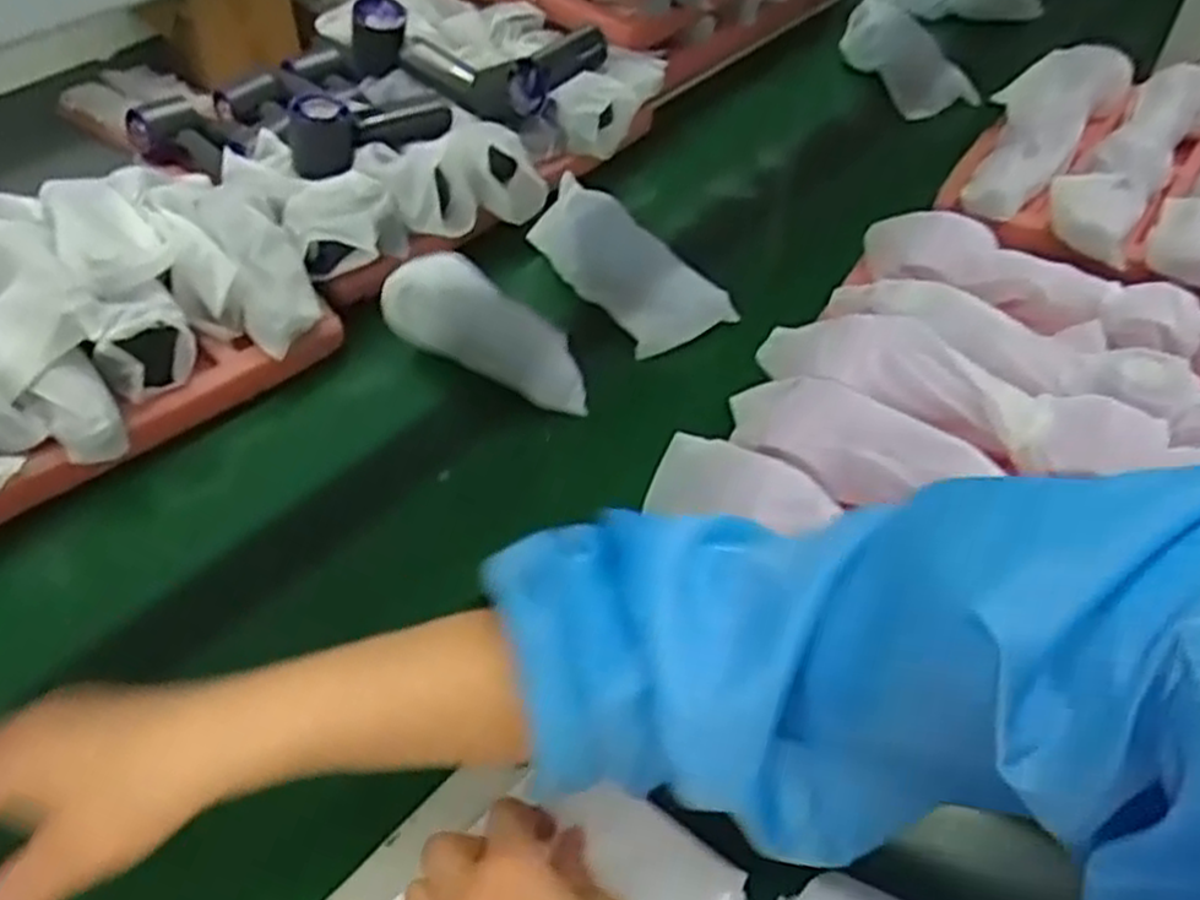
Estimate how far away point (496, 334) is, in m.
0.69
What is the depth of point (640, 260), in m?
0.75
